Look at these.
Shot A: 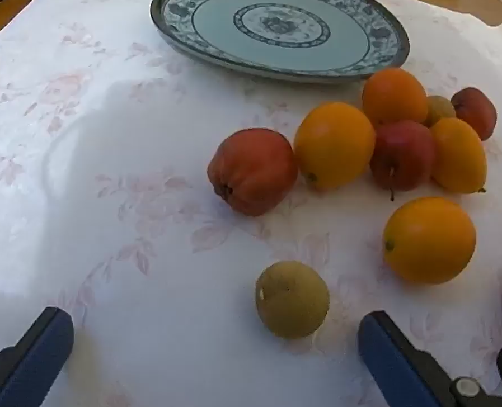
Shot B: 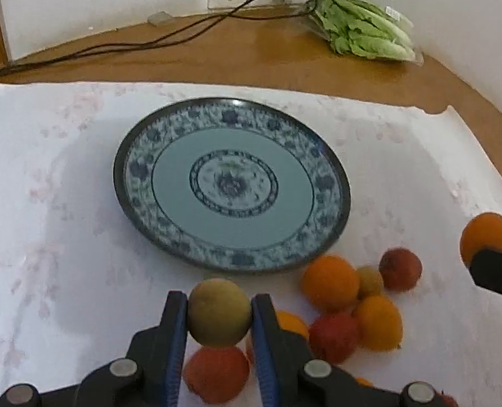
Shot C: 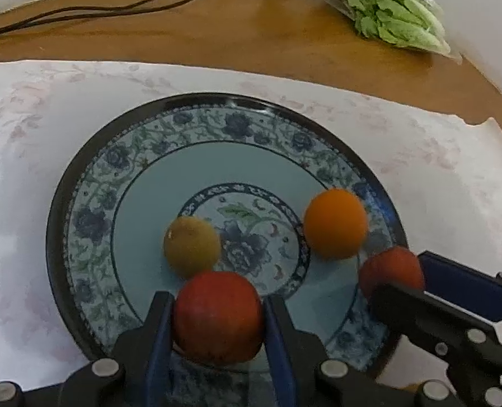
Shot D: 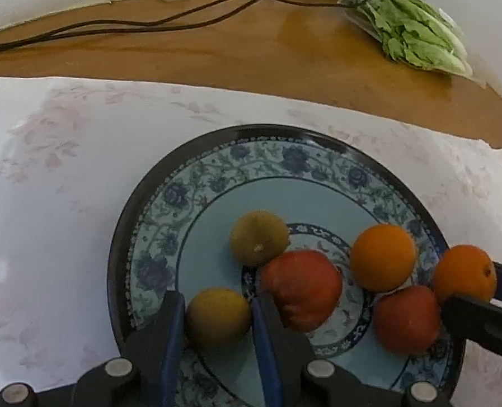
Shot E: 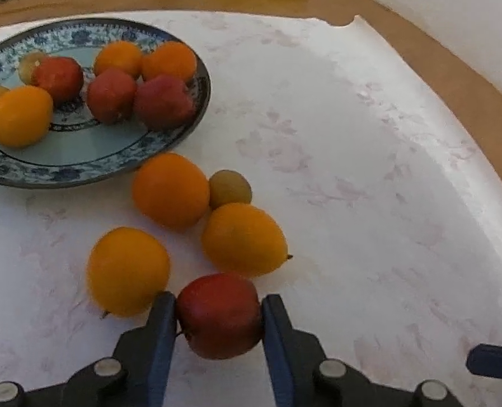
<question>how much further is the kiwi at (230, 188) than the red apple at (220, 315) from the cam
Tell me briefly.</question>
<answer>The kiwi at (230, 188) is farther by 55 mm.</answer>
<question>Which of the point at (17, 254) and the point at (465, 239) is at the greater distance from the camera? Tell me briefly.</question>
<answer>The point at (465, 239) is the farther one.</answer>
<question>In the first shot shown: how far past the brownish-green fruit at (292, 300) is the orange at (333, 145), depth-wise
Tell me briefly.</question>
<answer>The orange at (333, 145) is 29 mm farther back.</answer>
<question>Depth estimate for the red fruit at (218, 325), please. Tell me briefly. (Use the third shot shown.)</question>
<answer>About 101 mm.</answer>
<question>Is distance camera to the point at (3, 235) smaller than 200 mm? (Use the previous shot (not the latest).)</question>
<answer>Yes.</answer>
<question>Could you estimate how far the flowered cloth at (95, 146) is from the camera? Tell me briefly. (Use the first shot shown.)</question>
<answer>Close to 148 mm.</answer>
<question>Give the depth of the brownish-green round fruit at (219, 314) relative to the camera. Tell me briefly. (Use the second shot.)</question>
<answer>About 109 mm.</answer>
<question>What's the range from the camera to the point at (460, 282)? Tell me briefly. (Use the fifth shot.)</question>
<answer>The camera is 197 mm from the point at (460, 282).</answer>
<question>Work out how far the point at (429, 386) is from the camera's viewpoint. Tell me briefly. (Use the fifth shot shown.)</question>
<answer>Looks like 69 mm.</answer>
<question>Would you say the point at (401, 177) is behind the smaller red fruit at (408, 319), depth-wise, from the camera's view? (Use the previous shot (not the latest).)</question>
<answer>Yes.</answer>
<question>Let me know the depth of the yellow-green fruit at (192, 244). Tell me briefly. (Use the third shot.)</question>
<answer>Around 135 mm.</answer>
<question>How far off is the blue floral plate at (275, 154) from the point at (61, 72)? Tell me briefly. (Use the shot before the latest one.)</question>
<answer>~175 mm</answer>
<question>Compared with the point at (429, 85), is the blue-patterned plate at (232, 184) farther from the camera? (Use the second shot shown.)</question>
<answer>No.</answer>
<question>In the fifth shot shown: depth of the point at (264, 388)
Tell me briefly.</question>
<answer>It's roughly 132 mm from the lens.</answer>
